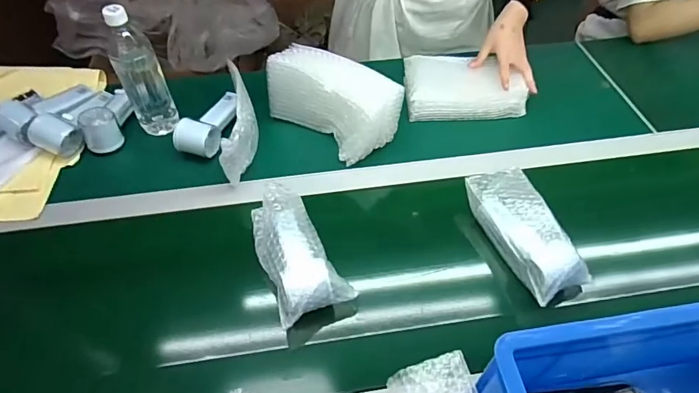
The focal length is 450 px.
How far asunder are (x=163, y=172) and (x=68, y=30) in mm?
941

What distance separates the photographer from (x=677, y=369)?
1.695ft

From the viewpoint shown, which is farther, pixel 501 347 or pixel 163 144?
pixel 163 144

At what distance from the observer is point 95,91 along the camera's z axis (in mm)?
815

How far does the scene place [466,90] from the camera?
31.63 inches

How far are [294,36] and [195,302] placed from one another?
3.499ft

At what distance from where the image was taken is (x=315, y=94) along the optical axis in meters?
0.729

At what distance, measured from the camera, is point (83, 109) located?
771mm

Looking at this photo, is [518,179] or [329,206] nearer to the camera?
[518,179]

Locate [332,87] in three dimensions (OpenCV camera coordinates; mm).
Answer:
(-26, -170, 705)

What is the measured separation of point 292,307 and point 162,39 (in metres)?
1.357

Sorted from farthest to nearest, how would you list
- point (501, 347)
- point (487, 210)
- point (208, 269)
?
point (208, 269)
point (487, 210)
point (501, 347)

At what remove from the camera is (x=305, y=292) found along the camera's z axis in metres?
0.547

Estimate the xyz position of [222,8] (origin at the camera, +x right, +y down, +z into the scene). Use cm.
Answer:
(-39.9, -59.0, 141.2)

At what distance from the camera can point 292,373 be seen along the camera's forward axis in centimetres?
116.2

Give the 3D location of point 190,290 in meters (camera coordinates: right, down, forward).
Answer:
(-0.377, 0.222, 1.065)

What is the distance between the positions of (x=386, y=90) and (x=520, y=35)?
32.0 cm

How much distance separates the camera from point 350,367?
118.8 centimetres

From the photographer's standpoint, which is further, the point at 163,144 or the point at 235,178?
the point at 163,144

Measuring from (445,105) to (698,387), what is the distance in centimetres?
52.4

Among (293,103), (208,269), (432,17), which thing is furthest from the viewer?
(208,269)

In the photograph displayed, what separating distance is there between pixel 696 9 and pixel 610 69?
0.183 m

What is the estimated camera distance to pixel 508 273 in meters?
0.643
